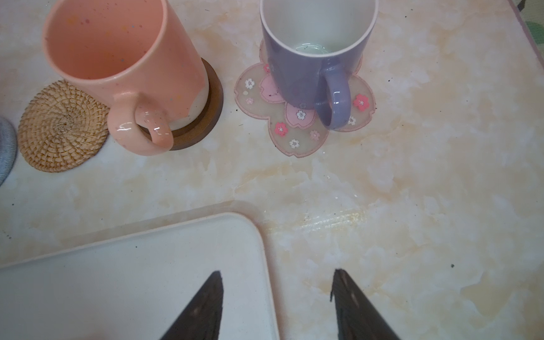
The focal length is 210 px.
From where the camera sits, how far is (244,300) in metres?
0.19

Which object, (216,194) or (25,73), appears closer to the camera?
(216,194)

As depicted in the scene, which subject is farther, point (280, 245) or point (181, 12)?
point (181, 12)

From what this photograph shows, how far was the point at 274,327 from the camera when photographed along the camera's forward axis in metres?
0.18

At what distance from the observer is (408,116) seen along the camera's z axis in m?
0.22

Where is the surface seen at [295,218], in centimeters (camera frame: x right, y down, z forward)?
(2.3, 4.4, 20.8)

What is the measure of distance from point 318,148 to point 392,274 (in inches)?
5.05

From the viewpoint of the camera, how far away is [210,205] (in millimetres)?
218

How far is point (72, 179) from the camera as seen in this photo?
0.24 metres

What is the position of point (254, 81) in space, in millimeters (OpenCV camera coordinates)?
(-20, -96, 243)

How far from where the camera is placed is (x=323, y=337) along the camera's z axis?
0.605 feet

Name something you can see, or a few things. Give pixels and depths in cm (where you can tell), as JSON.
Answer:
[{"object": "dark brown coaster", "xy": [214, 96], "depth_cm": 23.3}, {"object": "pink flower coaster", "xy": [299, 135], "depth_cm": 22.6}, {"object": "peach cup", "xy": [120, 54], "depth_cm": 20.1}, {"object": "lavender cup", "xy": [312, 47]}]

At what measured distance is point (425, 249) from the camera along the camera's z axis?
19.3 cm

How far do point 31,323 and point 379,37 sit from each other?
45.2 centimetres

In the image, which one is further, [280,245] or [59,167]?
[59,167]

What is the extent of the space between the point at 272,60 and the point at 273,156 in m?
0.09

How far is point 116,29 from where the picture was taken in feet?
0.61

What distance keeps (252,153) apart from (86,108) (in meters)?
0.20
